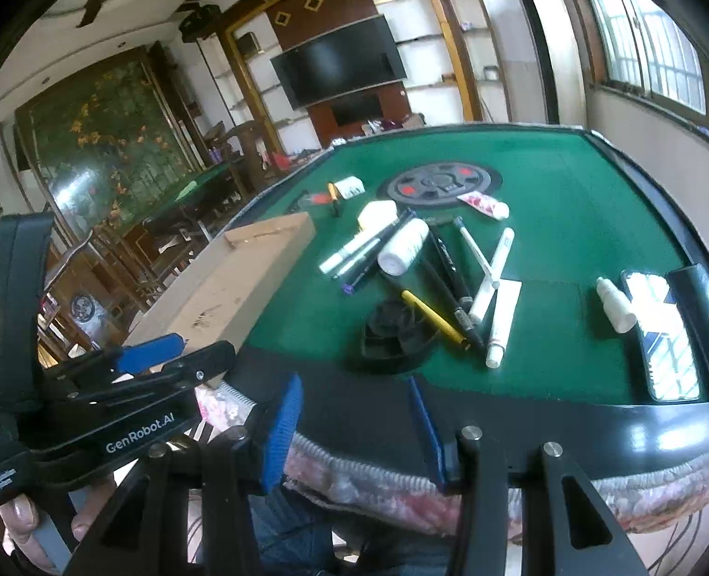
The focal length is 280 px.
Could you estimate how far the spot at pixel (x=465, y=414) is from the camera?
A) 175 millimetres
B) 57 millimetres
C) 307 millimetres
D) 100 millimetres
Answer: A
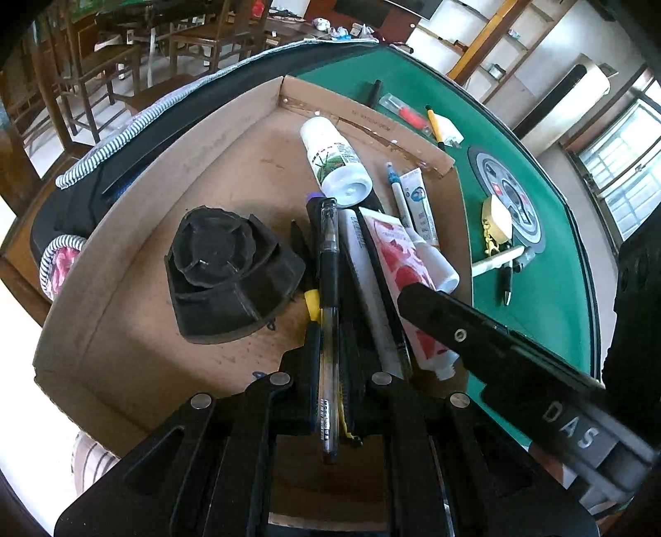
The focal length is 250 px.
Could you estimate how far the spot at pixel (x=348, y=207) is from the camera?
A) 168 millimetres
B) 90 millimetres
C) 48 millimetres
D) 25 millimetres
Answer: A
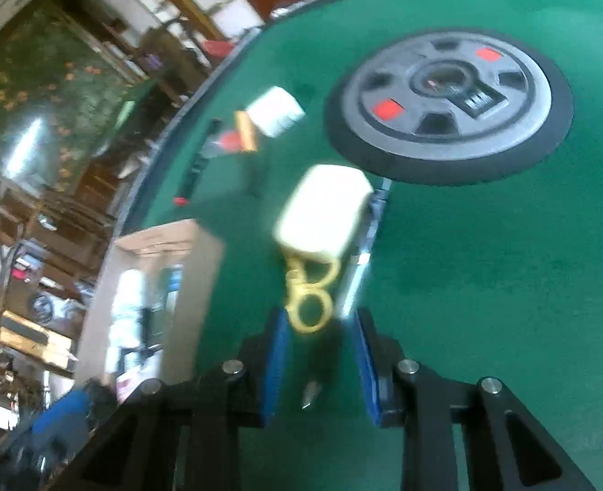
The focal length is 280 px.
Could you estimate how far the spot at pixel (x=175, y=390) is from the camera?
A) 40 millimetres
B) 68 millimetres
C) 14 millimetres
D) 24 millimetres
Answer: B
